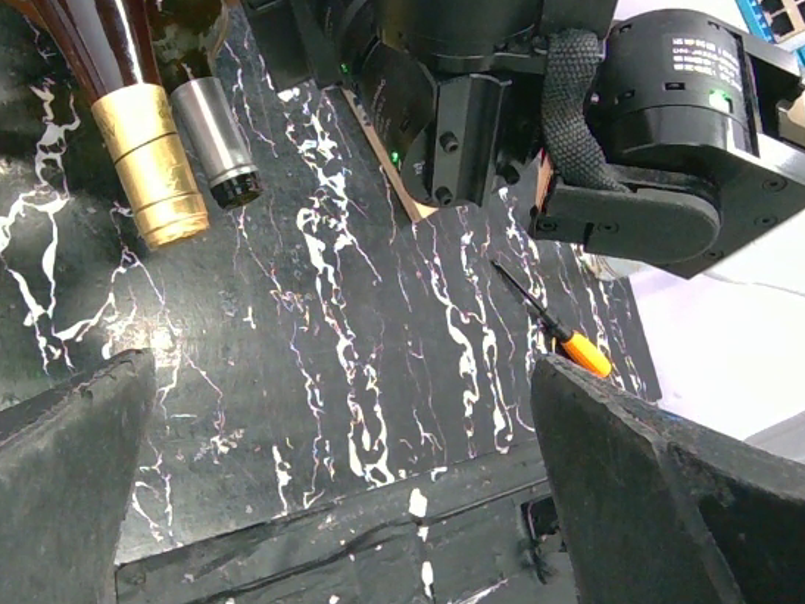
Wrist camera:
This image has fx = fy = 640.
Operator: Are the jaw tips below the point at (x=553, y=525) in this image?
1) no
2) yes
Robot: 1
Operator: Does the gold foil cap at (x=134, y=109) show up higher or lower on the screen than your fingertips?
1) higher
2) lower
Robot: 1
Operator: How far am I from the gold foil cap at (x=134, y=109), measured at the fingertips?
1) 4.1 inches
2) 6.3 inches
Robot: 2
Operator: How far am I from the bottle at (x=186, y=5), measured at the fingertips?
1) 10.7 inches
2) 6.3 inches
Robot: 1
